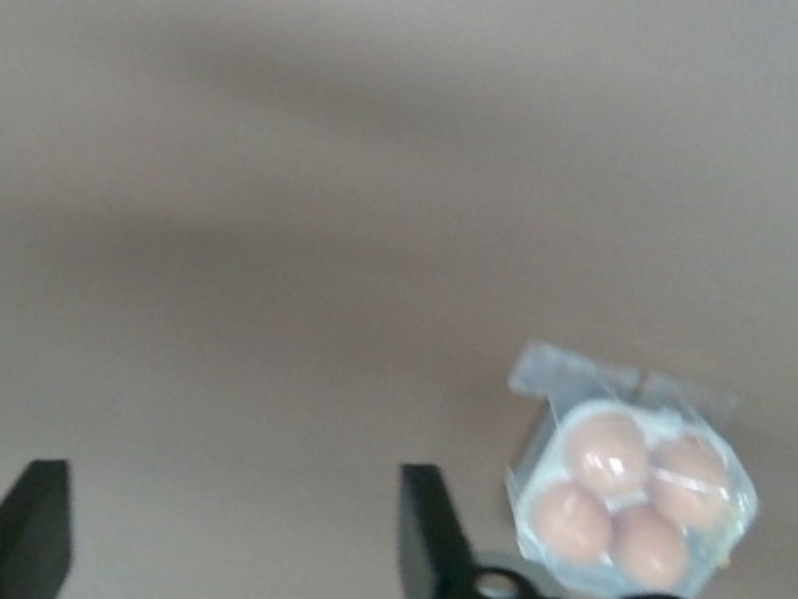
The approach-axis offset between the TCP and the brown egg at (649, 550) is 261 millimetres.
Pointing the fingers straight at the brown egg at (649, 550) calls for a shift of 203 millimetres right and 155 millimetres down.
